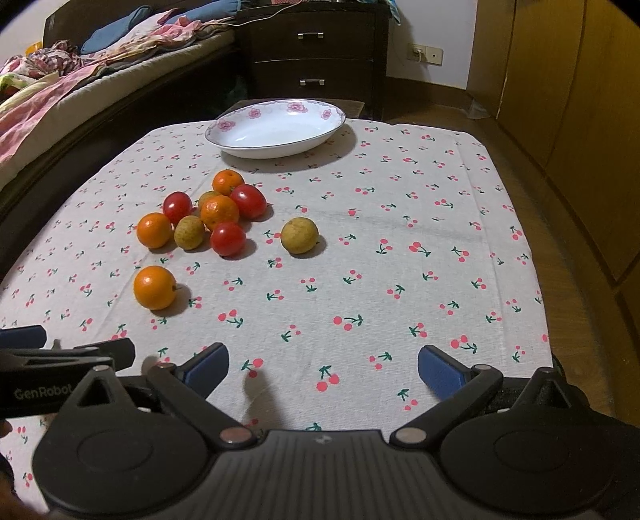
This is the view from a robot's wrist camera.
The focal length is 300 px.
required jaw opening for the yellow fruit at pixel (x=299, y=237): 0.029 m
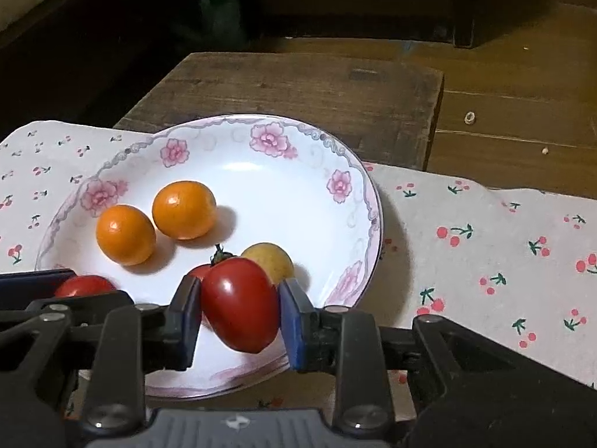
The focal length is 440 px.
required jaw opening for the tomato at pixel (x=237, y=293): 0.024 m
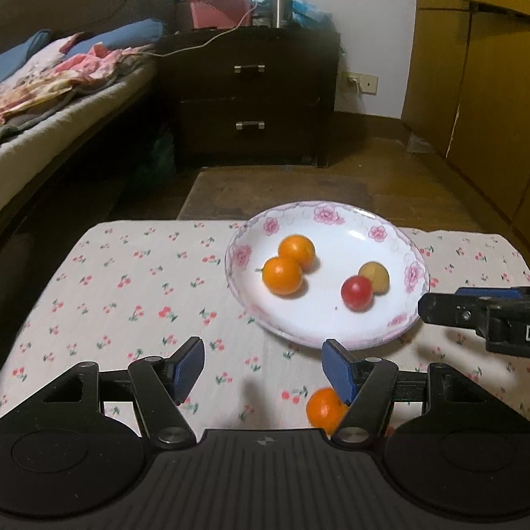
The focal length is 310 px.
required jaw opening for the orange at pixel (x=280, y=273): 0.035 m
